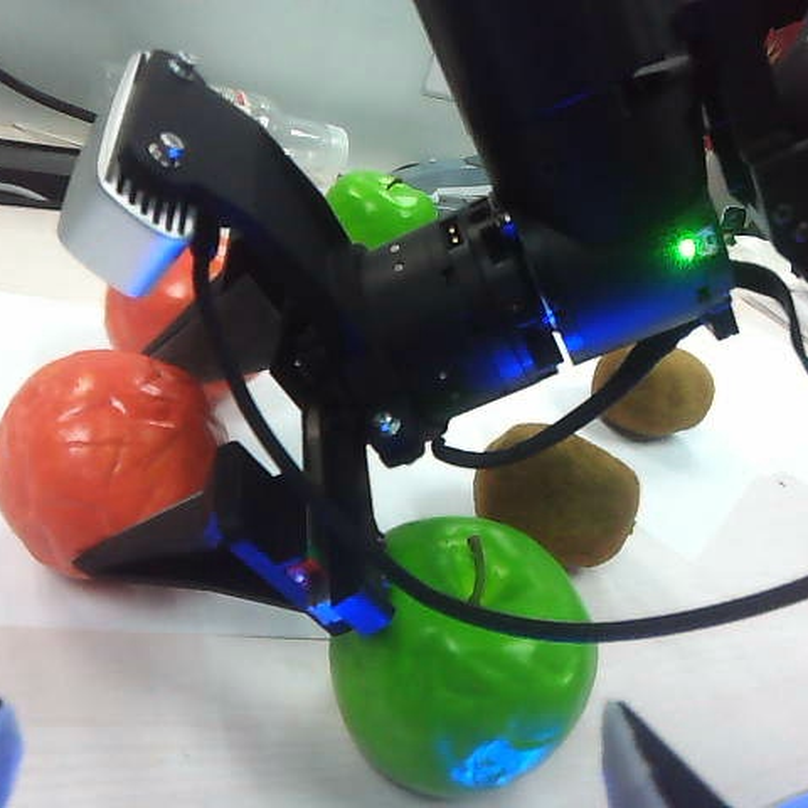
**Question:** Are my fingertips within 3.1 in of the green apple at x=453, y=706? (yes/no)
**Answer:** no

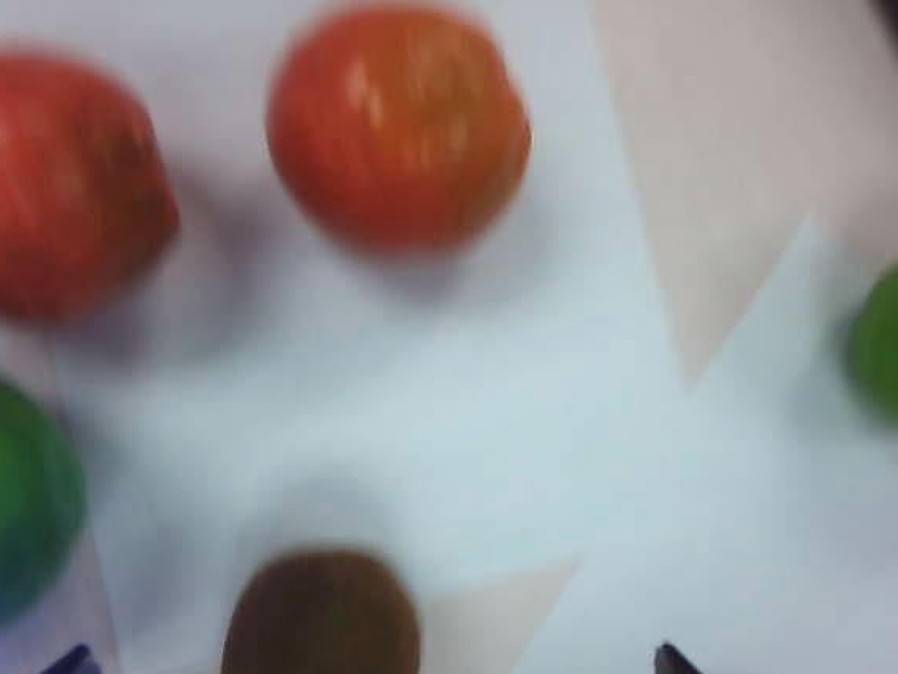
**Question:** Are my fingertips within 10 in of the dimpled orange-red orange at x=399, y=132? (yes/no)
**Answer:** yes

